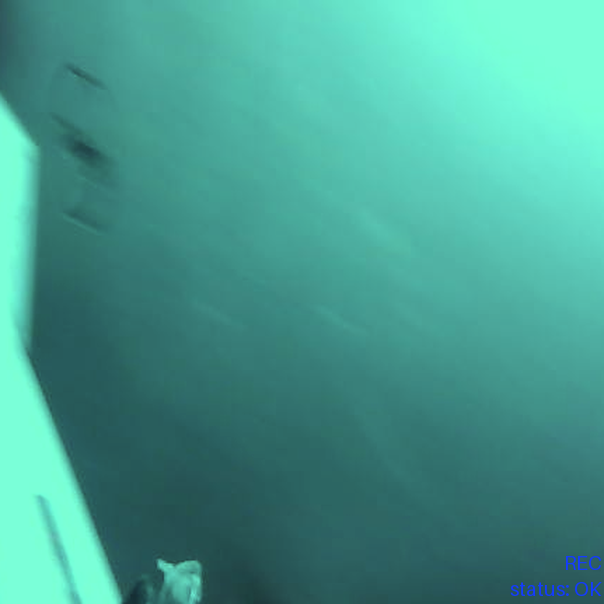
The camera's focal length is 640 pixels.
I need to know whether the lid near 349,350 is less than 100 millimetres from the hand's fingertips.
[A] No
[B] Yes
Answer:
B
